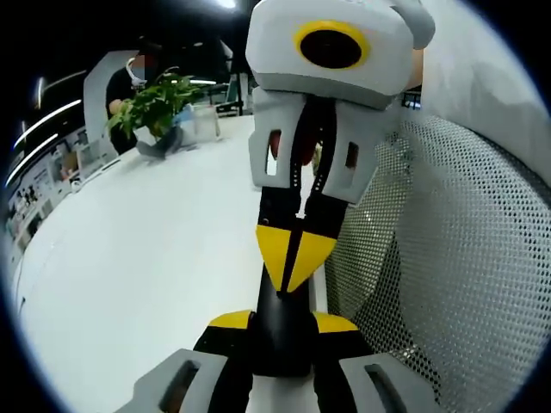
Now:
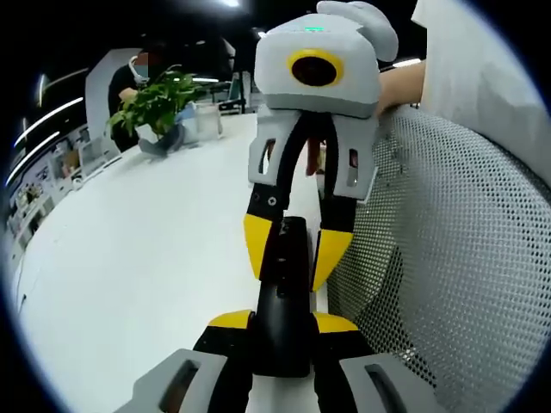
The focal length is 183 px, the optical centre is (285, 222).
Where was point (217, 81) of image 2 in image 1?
[214, 83]
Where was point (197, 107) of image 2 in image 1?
[195, 109]
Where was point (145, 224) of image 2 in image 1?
[144, 225]
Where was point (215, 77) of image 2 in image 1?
[213, 79]
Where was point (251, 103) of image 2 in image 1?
[249, 105]
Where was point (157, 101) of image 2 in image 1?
[155, 104]
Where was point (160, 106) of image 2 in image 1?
[158, 108]
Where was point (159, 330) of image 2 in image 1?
[160, 331]
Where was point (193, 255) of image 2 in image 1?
[192, 256]
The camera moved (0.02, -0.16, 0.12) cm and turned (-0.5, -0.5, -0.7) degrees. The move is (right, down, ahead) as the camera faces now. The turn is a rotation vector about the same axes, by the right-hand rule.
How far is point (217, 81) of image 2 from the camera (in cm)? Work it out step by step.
Same point in image 1: (214, 83)
Lens distortion: too large to triangulate
Estimated depth ≈ 427.6 cm
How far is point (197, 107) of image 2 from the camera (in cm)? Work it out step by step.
Same point in image 1: (195, 109)
Lens distortion: too large to triangulate
Estimated depth ≈ 46.7 cm
